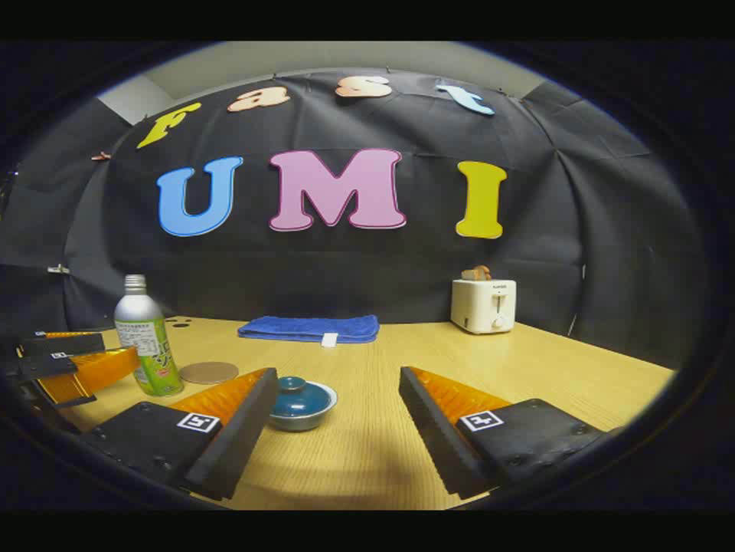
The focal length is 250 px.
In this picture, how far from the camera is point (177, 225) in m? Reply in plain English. The depth is 0.566 metres.
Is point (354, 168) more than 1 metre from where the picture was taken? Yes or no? no
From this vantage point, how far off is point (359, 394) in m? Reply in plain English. Looks like 0.242 metres.
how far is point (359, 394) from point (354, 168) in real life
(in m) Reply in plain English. approx 0.543 metres
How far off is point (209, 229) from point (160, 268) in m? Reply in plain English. That's roughly 0.224 metres.
